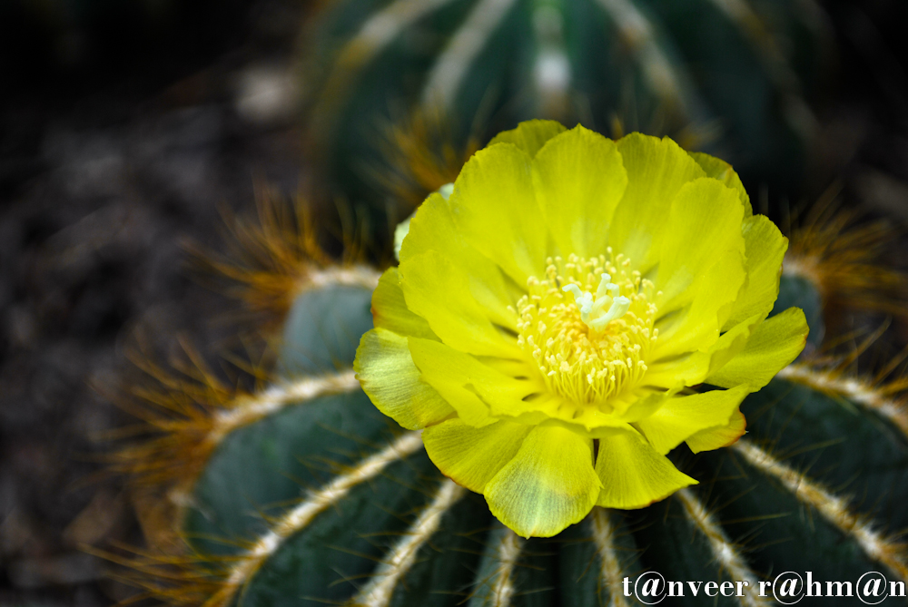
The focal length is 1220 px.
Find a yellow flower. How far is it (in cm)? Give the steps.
Position in the image: (577, 320)
Opposite edges: (399, 422), (765, 219)
Size in pixels = sqrt((765 - 399)**2 + (422 - 219)**2) = 419 px
Real size ~ 4.3 cm
Depth = focal length * real size / size in pixels = 1220 * 4.3 / 419 = 12.5 cm
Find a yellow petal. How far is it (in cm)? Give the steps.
Position in the image: (501, 210)
Opposite edges: (481, 151), (525, 283)
Size in pixels = sqrt((525 - 481)**2 + (283 - 151)**2) = 139 px
Real size ~ 1.5 cm
Depth = focal length * real size / size in pixels = 1220 * 1.5 / 139 = 13.2 cm
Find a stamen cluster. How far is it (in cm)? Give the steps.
Position in the image: (587, 339)
Opposite edges: (581, 258), (596, 403)
Size in pixels = sqrt((596 - 581)**2 + (403 - 258)**2) = 146 px
Real size ~ 1.6 cm
Depth = focal length * real size / size in pixels = 1220 * 1.6 / 146 = 13.4 cm
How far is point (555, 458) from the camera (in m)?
0.12
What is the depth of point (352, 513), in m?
0.14
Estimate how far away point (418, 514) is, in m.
0.13
